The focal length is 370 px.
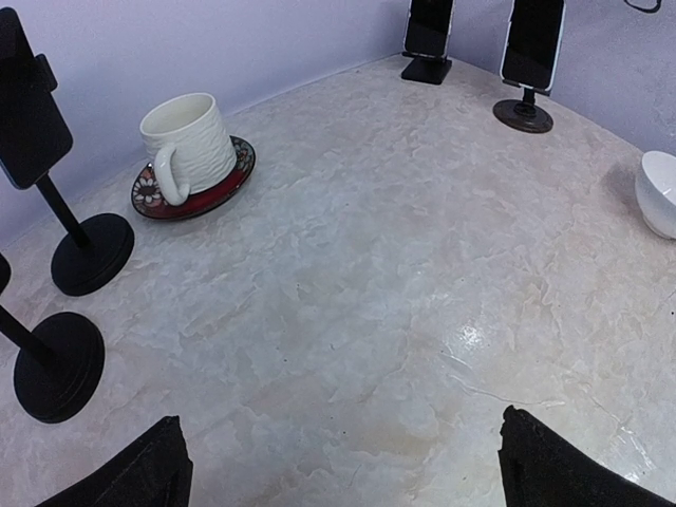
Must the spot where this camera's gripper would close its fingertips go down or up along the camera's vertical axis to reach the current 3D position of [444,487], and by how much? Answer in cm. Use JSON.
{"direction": "down", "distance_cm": 10.0}

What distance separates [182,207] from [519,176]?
1.252 ft

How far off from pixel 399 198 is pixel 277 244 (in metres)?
0.134

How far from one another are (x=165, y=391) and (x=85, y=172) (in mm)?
385

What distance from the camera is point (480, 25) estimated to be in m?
0.625

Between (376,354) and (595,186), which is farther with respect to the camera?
(595,186)

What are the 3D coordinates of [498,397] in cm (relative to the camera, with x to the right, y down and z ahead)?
(11.5, 10.4, 23.9)

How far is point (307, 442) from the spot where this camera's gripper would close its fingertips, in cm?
15.9

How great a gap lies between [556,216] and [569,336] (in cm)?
14.6

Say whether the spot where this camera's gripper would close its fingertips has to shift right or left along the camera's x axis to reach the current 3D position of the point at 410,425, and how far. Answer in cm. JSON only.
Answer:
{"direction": "right", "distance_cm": 4.7}

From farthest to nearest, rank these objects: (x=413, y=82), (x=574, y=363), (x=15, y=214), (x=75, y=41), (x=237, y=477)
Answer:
(x=413, y=82), (x=15, y=214), (x=75, y=41), (x=574, y=363), (x=237, y=477)

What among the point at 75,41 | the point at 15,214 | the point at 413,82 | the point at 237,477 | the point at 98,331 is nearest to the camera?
the point at 237,477

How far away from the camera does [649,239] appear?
1.046ft

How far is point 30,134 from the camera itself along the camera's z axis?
0.216 meters

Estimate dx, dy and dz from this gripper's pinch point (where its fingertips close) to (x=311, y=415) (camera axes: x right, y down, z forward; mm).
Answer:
(-21, 62, 150)

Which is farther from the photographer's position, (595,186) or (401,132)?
(401,132)

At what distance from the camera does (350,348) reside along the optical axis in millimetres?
277

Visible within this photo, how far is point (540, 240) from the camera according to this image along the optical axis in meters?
0.331

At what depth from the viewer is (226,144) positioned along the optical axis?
39.6 cm

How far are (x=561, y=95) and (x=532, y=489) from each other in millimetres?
715

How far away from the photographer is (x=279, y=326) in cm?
29.4

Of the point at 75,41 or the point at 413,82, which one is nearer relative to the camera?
the point at 75,41

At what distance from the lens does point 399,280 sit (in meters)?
0.314

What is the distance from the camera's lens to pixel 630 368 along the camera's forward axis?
234mm

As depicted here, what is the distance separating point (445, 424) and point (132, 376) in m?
0.249

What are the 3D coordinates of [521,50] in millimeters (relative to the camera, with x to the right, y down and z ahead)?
(245, -274, 409)

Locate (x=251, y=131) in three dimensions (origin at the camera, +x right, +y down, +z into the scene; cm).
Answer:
(-12.2, -17.2, 49.6)
